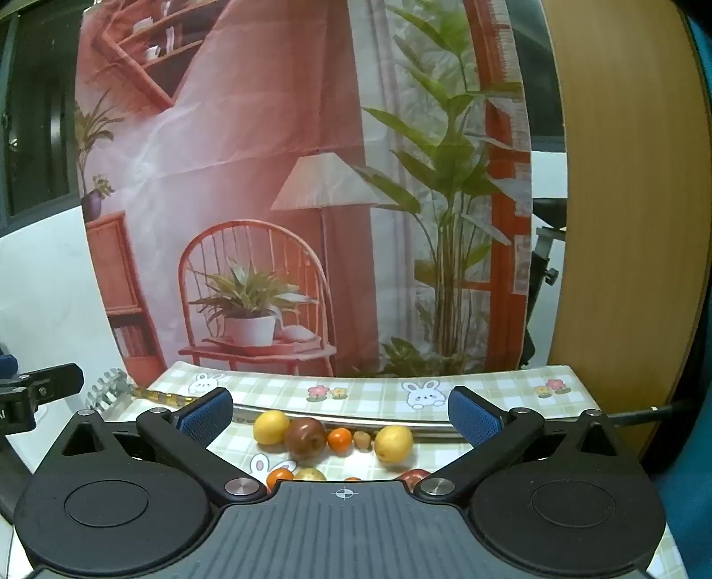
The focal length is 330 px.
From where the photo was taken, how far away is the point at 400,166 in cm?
66.5

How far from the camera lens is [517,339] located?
30.79 inches

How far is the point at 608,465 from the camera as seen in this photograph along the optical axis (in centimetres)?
5.1

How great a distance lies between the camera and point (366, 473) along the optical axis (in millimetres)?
433

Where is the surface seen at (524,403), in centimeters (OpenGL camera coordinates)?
(32.5, -16.2, -51.5)

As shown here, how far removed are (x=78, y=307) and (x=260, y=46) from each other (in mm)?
1266

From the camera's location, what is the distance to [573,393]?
503mm

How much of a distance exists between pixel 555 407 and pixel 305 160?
2.308ft

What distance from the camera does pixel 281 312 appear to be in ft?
2.728

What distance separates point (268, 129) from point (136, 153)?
38.4 centimetres

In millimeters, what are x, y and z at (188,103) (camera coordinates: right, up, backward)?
(-375, 511, -636)

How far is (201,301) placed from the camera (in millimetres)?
840

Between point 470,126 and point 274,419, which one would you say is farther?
point 470,126

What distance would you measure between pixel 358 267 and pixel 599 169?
1.846 feet

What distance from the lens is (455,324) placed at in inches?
31.16

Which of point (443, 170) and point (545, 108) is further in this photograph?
point (545, 108)

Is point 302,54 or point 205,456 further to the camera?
point 302,54
